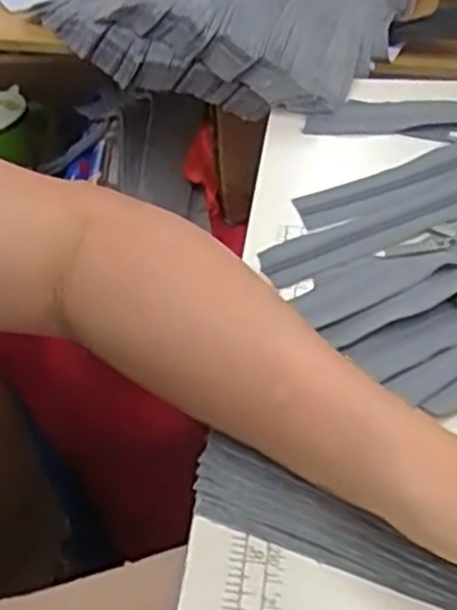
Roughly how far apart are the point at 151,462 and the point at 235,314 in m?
0.46

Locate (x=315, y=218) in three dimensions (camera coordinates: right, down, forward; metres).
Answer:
(0.053, -0.053, 0.462)

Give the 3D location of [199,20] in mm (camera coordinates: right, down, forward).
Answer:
(-22, -206, 538)

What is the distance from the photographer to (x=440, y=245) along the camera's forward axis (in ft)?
1.41

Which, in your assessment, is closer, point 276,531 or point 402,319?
point 276,531

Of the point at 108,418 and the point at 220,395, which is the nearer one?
the point at 220,395

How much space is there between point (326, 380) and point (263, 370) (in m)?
0.03

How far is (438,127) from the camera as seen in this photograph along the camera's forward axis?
19.94 inches

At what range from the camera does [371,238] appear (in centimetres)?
44.4

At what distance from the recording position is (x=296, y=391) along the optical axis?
0.30m

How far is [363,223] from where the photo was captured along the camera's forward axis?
1.495 ft

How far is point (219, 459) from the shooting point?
1.160 feet

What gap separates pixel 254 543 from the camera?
334 millimetres

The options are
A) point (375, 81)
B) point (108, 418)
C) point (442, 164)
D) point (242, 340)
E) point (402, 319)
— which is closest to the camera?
point (242, 340)

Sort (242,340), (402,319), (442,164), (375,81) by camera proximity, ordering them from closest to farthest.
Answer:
(242,340) → (402,319) → (442,164) → (375,81)

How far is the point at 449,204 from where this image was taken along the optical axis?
17.92 inches

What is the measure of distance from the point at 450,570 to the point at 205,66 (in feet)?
1.25

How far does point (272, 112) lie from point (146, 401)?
0.923 ft

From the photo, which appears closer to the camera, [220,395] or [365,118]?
[220,395]

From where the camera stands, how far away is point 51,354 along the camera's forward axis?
678 millimetres

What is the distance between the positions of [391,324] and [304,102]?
0.661 feet

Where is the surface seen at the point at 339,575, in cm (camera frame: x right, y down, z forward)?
(4.5, 10.8, 32.3)
